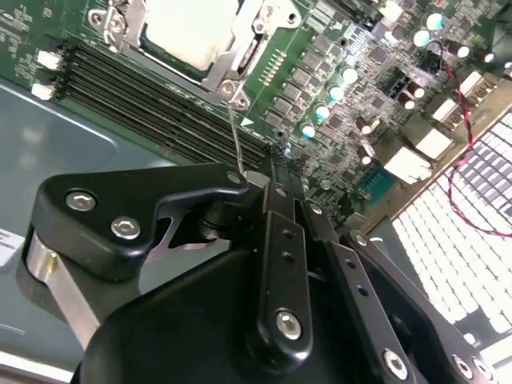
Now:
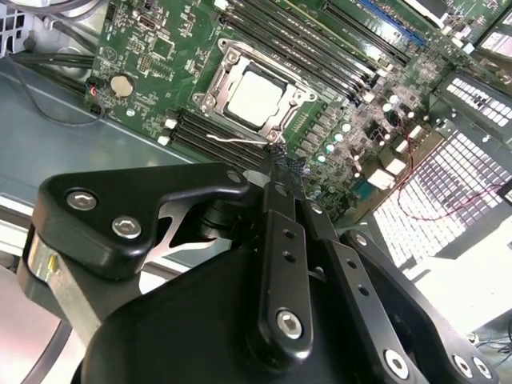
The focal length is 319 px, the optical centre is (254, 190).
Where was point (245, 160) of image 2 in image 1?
[186, 132]
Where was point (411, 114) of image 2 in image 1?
[464, 51]
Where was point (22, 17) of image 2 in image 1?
out of view
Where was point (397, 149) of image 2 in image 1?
[434, 116]
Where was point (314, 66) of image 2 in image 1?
out of view
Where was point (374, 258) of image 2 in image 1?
on the gripper
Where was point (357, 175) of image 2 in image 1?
[366, 161]
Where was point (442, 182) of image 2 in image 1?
out of view
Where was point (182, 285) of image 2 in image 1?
on the gripper
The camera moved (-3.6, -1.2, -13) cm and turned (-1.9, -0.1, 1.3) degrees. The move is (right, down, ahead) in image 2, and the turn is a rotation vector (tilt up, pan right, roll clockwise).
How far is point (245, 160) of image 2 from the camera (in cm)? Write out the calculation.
In image 1: (186, 132)
Lens distortion: small
Corrected for the turn = (186, 132) rotated by (1.9, 0.1, -1.3) degrees = (185, 123)
Shift in x = 185 - 245 = -60 px
Pixels from centre = 185 - 254 = -69 px
Depth = (focal length * move right - pixels from centre * move ahead) / shift = (319 * (-3.6) - (-69) * (-13)) / (-60) = (-1148.4 - 897) / (-60) = -2045.4 / (-60) = 34.1 cm
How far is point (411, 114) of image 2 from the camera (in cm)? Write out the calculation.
In image 1: (464, 51)
Lens distortion: small
Corrected for the turn = (464, 51) rotated by (1.9, 0.1, -1.3) degrees = (465, 33)
Shift in y = 33 - 114 = -81 px
Pixels from centre = 33 - 190 = -157 px
Depth = (focal length * move down - pixels from centre * move ahead) / shift = (319 * (-1.2) - (-157) * (-13)) / (-81) = (-382.8 - 2041) / (-81) = -2423.8 / (-81) = 29.9 cm
